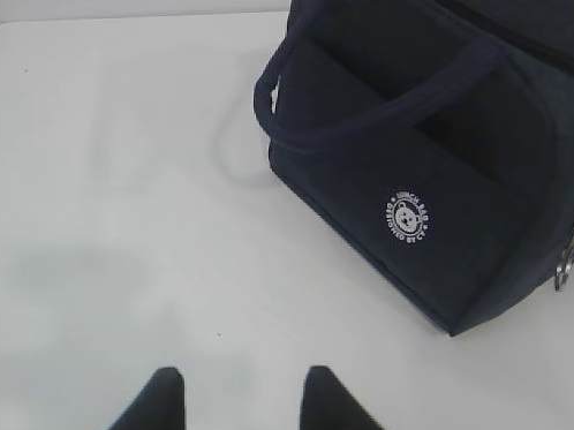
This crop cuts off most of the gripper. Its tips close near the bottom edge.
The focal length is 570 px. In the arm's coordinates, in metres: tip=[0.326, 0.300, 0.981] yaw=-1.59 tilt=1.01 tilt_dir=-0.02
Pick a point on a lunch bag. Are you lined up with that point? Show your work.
Lunch bag: at (439, 173)
Going straight down, the gripper lands: below the picture
Gap right in the picture ≈ 0.117 m
Gap up in the picture ≈ 0.195 m
Picture right, in the arm's axes = (cos(yaw), sin(yaw)) = (cos(-1.59), sin(-1.59)) = (-0.019, -1.000)
Picture up, in the arm's axes = (-sin(yaw), cos(yaw)) = (1.000, -0.019)
Move = gap right * picture right + gap up * picture up = 0.117 * (-0.019, -1.000) + 0.195 * (1.000, -0.019) = (0.193, -0.121) m
Target = tip + move = (0.326, 0.300) + (0.193, -0.121) = (0.519, 0.179) m
Distance to move = sqrt(0.193^2 + (-0.121)^2) = 0.228 m
Lined up (within 0.02 m)? 0.228 >= 0.02, so no
